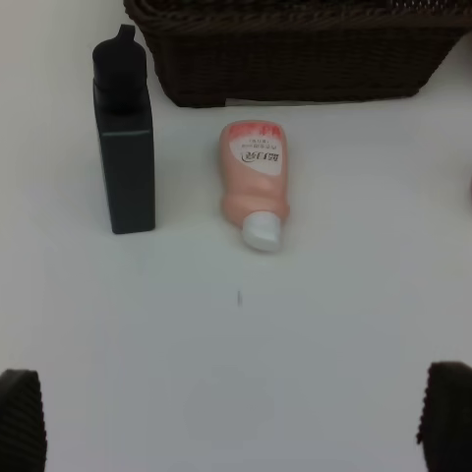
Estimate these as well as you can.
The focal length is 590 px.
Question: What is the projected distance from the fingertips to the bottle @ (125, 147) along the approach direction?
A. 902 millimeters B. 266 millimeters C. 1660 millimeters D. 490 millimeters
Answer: B. 266 millimeters

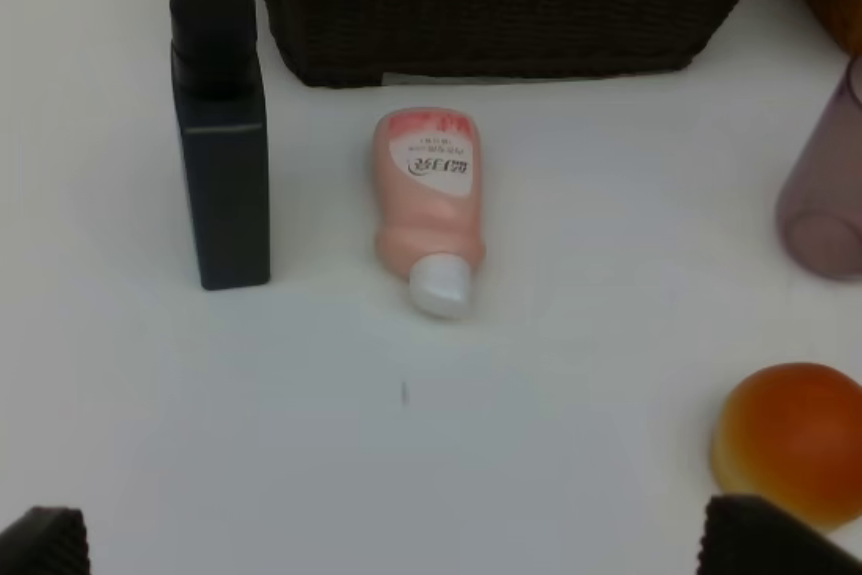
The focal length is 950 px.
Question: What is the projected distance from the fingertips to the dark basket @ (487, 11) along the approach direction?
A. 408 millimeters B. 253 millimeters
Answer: A. 408 millimeters

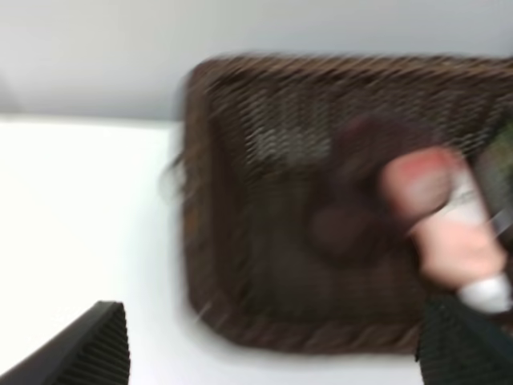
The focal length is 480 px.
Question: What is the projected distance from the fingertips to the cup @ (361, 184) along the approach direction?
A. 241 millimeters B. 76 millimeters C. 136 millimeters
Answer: A. 241 millimeters

